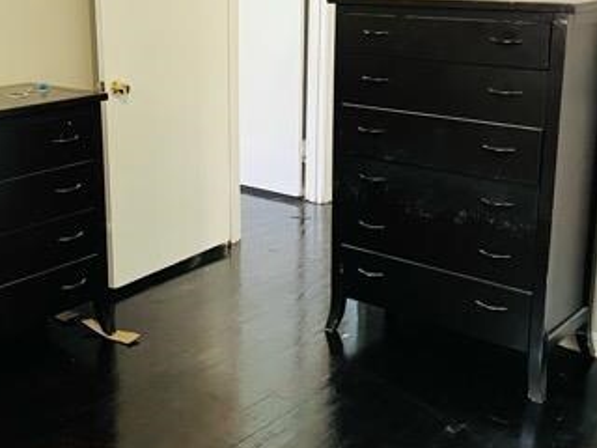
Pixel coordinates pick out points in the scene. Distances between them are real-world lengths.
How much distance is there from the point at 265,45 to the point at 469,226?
2.38 metres

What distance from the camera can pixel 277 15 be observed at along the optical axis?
4.80 m

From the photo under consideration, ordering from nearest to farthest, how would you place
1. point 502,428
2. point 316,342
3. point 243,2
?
point 502,428 < point 316,342 < point 243,2

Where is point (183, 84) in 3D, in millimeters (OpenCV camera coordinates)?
(-513, -621, 3763)

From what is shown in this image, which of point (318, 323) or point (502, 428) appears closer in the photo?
point (502, 428)

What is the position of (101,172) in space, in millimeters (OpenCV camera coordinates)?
(-722, -188, 3092)

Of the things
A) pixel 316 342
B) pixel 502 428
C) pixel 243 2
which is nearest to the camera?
pixel 502 428

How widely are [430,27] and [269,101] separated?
228cm

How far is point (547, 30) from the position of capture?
2.57 metres

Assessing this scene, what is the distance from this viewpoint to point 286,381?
9.83 feet

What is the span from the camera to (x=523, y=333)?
2875mm

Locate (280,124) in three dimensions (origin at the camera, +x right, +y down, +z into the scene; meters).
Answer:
(-0.11, -0.59, 5.01)

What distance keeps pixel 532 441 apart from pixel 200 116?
2.03 meters

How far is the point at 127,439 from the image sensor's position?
2.61 meters

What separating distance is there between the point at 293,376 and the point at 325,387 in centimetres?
13

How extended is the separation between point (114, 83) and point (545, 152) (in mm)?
1714

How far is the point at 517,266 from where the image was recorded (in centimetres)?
283

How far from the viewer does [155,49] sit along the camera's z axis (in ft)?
11.7

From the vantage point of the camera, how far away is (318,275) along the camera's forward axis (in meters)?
3.96

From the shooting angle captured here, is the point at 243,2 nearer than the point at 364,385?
No

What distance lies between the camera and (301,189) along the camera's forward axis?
16.7ft

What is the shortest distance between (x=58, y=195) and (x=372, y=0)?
127 cm

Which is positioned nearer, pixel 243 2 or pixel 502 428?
pixel 502 428
